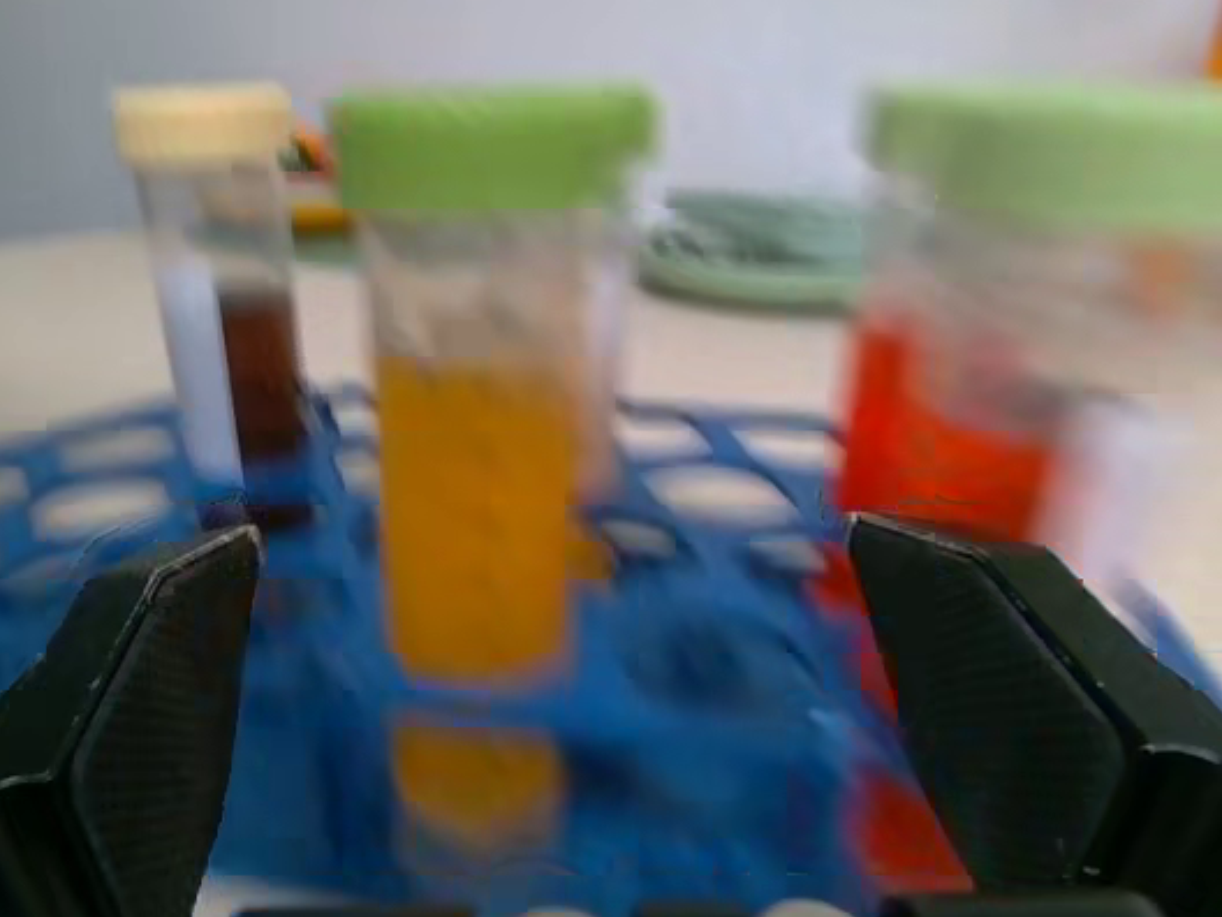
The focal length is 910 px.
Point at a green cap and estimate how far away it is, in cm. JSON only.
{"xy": [519, 147], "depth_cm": 9.5}
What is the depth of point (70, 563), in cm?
16.4
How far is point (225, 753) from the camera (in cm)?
8.6
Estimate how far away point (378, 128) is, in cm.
9.6
